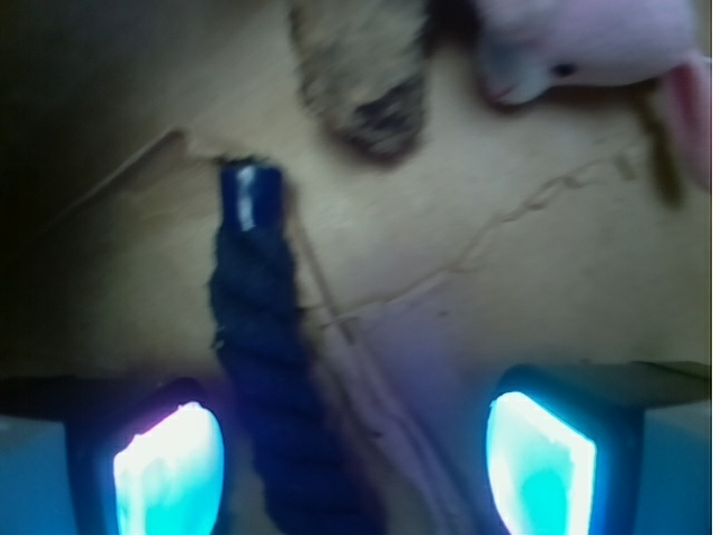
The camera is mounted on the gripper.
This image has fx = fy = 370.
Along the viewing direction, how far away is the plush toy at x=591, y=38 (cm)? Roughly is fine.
6
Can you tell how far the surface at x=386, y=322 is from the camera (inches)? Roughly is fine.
3
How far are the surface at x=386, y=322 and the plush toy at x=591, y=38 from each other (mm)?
69
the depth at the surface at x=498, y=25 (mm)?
61
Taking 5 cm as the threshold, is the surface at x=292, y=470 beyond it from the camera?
Yes.
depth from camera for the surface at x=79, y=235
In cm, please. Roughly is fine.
9
